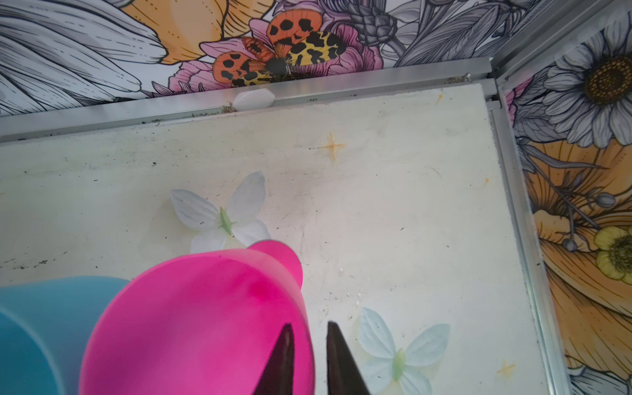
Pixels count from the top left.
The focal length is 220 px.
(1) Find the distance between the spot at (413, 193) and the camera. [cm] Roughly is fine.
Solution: Depth: 26 centimetres.
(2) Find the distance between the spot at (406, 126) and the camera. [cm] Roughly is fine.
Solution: Depth: 27 centimetres.
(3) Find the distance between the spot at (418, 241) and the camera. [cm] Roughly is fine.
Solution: Depth: 26 centimetres.
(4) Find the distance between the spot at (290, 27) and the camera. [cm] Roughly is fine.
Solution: Depth: 21 centimetres.
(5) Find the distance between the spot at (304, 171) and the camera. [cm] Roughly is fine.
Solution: Depth: 26 centimetres.
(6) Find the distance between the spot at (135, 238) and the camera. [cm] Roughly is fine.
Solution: Depth: 24 centimetres.
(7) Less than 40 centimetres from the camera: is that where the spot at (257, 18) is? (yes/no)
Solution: Yes
